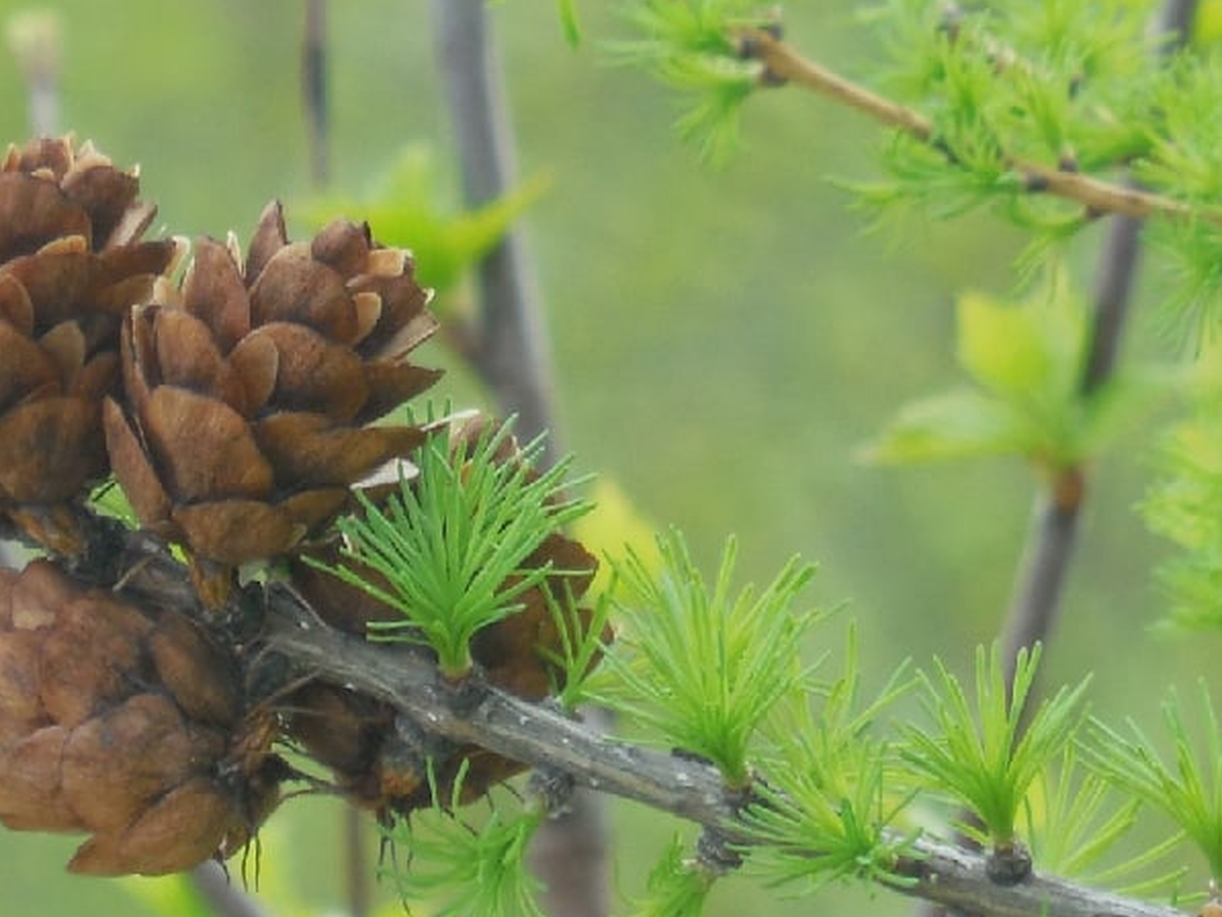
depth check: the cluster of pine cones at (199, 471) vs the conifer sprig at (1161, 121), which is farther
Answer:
The conifer sprig
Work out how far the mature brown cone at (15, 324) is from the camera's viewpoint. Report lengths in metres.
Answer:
0.27 m
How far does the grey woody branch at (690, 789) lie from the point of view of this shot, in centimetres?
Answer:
26 cm
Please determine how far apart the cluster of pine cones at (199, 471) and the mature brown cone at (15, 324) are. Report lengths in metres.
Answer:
0.02 m
